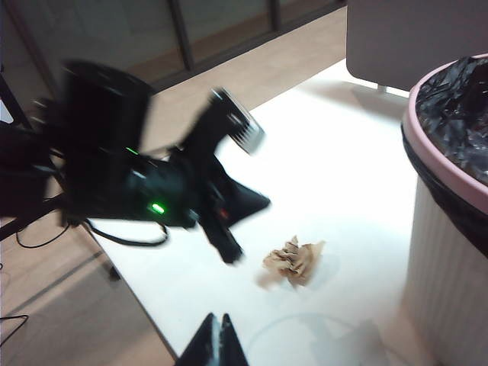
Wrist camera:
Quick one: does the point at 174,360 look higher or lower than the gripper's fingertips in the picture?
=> lower
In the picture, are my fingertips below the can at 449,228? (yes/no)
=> yes
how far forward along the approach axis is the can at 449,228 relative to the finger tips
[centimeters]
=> approximately 14cm
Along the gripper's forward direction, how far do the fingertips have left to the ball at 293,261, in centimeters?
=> approximately 28cm
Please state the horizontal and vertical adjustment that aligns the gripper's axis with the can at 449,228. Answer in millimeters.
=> right by 155mm and down by 83mm
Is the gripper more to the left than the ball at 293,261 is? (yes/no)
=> yes
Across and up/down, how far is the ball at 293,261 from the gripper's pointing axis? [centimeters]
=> right by 6cm and down by 26cm
